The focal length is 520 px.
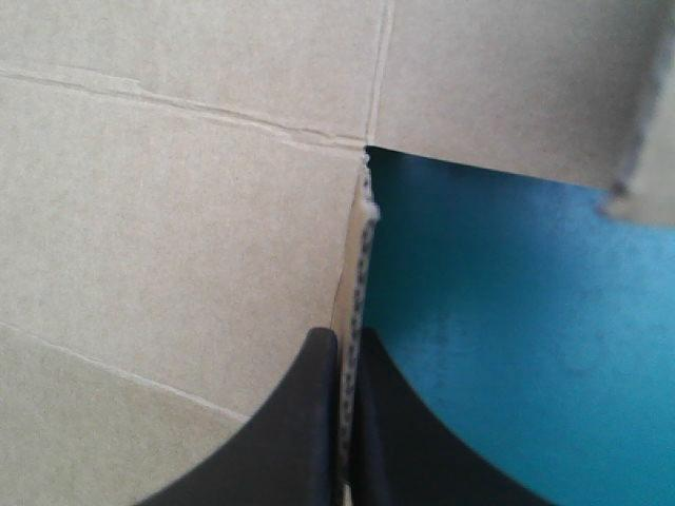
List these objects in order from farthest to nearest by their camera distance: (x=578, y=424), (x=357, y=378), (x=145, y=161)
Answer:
1. (x=145, y=161)
2. (x=578, y=424)
3. (x=357, y=378)

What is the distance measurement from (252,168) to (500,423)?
0.131m

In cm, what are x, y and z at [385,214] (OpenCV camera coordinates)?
(1.8, -0.5, 19.0)

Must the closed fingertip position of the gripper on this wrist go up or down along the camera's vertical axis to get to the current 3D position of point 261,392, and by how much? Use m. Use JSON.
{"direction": "down", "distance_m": 0.033}

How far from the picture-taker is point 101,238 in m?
0.222

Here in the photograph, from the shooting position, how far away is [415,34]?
17.4 cm

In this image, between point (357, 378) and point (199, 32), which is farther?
point (199, 32)

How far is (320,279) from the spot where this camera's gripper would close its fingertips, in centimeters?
7.4

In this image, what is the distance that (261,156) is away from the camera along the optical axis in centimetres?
19.6

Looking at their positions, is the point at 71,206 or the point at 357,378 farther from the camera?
the point at 71,206

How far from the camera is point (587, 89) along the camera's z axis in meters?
0.162

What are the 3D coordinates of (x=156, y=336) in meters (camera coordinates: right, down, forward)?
(-0.075, 0.045, 0.218)

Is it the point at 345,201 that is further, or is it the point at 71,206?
the point at 71,206

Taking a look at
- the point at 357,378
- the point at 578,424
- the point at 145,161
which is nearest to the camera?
the point at 357,378

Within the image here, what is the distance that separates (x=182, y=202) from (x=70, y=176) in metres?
0.055

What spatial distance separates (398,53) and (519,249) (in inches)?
3.09

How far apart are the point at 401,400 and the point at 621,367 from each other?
0.408 feet

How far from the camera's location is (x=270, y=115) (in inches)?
7.60

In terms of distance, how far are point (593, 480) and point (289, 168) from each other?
0.155 meters

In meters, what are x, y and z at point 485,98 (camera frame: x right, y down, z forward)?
(0.049, -0.042, 0.171)

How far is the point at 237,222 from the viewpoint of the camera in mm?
203

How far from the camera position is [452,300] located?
18.8 cm

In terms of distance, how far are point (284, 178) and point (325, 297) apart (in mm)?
47

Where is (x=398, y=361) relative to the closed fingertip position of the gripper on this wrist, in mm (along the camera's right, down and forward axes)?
(22, 18, 76)

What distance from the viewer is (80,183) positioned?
222 millimetres

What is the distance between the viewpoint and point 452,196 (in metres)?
0.182

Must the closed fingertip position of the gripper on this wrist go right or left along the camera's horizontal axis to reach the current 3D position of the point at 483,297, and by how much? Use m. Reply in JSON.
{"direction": "right", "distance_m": 0.051}
